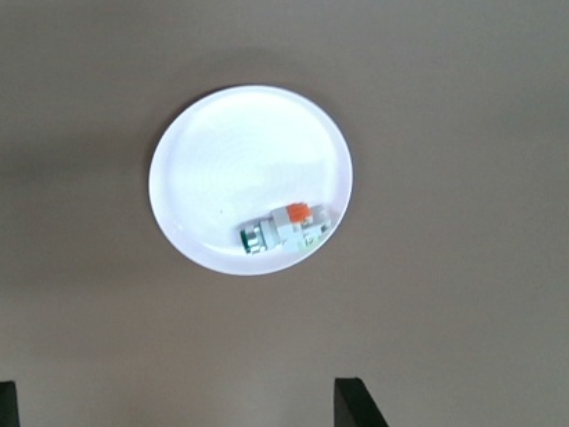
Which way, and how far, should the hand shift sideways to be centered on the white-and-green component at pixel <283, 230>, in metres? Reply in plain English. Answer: Measured left/right from the fingertips, the white-and-green component at pixel <283, 230> sits 0.078 metres right.
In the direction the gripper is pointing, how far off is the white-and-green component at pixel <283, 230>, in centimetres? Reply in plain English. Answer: To be level with the white-and-green component at pixel <283, 230>, the gripper must still advance 32.4 centimetres.
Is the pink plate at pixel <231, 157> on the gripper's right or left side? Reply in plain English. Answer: The side of the gripper that the pink plate at pixel <231, 157> is on is the right.
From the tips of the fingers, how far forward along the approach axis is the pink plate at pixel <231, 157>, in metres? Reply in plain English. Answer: In the pointing direction, the distance still to close between the jaws and the pink plate at pixel <231, 157> is 0.334 metres.
